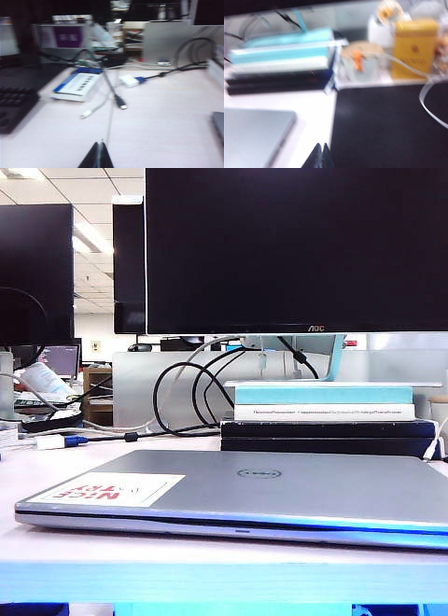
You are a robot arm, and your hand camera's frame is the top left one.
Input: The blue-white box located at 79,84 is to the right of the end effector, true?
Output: No.
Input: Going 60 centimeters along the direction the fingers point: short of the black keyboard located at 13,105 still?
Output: No.
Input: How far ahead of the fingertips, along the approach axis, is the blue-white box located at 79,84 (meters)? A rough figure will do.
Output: About 0.35 meters, forward only.
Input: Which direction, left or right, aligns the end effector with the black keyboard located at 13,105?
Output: Pretty sure it's left.
